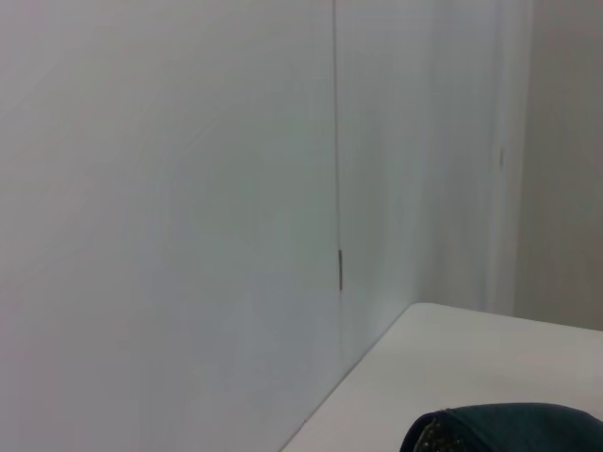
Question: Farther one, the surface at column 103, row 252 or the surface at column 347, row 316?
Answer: the surface at column 347, row 316

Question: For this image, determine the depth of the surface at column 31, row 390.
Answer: approx. 26.6 centimetres

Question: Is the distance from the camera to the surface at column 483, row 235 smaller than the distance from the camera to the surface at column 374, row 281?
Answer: no

